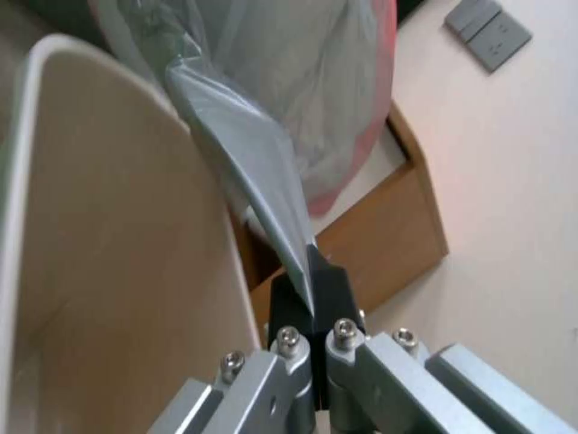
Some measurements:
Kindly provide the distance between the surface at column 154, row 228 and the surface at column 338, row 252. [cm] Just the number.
26.2
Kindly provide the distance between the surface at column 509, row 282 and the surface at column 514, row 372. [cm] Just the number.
11.9
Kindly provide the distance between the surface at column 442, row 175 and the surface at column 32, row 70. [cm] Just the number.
69.2
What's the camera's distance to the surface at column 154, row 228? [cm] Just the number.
26.3
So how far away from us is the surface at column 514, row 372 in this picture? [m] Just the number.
0.504
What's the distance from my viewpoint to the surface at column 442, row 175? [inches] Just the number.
25.7
